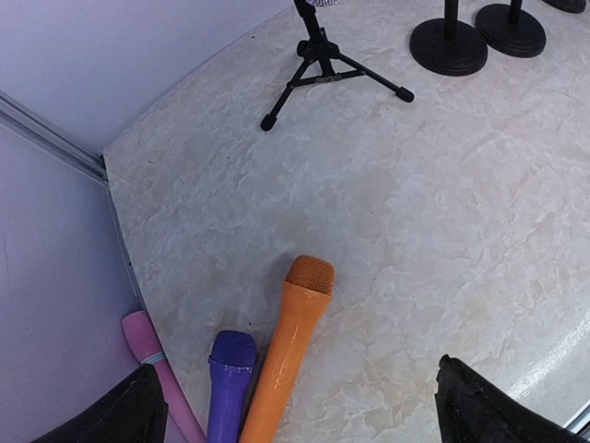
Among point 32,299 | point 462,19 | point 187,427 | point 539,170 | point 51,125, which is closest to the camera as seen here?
point 32,299

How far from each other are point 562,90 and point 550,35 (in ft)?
0.388

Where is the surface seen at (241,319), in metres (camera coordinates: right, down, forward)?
(-0.059, 0.106, 0.341)

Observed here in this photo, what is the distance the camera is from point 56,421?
0.201 meters

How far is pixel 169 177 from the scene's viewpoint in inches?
17.28

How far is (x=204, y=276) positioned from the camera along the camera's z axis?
37.2 centimetres

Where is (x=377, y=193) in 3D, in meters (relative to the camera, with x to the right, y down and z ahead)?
(0.087, -0.031, 0.340)

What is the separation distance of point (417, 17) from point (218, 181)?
0.384m

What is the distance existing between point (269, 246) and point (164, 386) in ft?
0.722

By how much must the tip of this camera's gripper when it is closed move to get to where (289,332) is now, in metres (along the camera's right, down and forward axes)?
(-0.008, 0.049, 0.190)

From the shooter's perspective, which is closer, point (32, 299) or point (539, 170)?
point (32, 299)

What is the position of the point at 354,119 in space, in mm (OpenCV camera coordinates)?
(71, -124, 377)

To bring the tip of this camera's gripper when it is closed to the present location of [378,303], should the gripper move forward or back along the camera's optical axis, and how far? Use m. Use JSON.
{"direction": "forward", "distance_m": 0.211}

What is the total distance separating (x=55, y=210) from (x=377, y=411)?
477 millimetres

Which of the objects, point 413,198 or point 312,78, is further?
point 312,78

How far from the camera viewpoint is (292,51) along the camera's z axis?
448mm

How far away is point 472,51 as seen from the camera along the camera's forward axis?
1.129ft

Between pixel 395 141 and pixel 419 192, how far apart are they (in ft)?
0.222

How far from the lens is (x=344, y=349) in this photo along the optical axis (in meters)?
0.301

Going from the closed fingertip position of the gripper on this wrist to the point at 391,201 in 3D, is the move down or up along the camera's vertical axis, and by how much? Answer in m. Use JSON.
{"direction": "up", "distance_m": 0.072}

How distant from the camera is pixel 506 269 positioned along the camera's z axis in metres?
0.274

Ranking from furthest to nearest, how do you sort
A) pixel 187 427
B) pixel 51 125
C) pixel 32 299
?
pixel 51 125 → pixel 187 427 → pixel 32 299

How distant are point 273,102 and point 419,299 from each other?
0.309 metres

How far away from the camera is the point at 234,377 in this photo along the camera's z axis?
0.282m

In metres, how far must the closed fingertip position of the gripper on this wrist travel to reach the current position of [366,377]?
0.225

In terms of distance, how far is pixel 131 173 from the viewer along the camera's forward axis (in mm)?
470
